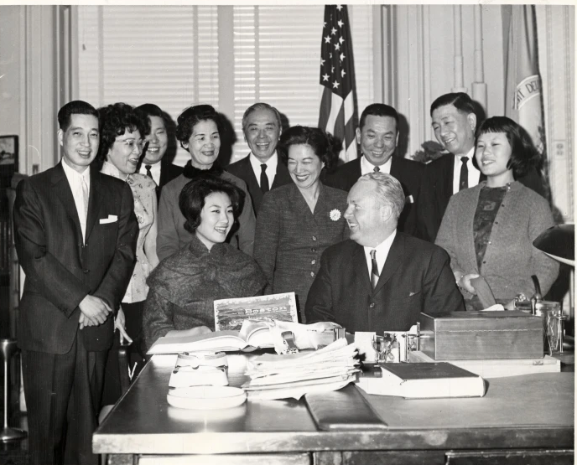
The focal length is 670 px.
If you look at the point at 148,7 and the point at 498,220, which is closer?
the point at 498,220

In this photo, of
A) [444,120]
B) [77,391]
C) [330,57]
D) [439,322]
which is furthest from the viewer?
[330,57]

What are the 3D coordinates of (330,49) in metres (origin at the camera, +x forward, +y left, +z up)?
(5.73, -0.36, 1.57)

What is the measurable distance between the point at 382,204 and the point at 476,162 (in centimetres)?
105

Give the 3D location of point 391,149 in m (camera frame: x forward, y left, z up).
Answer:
(4.29, -0.66, 0.53)

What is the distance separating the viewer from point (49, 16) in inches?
220

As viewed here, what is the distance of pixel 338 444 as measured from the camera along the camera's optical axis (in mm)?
1587

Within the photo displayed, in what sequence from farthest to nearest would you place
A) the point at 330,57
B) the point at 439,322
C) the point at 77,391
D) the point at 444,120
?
the point at 330,57, the point at 444,120, the point at 77,391, the point at 439,322

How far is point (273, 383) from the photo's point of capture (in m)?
1.91

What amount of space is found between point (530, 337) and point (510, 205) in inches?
59.5

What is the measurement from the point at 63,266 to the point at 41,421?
2.58 feet

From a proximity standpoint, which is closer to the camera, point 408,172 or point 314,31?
point 408,172

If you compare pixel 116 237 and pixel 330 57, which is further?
pixel 330 57

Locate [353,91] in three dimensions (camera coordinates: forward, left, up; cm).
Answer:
(586, -57, 123)

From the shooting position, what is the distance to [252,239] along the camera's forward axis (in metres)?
4.06

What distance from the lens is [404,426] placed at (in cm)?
162

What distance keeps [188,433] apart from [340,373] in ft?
1.76

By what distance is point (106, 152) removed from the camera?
3.95 m

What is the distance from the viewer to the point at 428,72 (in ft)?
19.3

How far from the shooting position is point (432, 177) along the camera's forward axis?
4263 millimetres

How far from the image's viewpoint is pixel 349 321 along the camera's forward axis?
2.99 meters

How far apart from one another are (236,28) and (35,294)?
341 centimetres

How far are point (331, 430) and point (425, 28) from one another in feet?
16.2
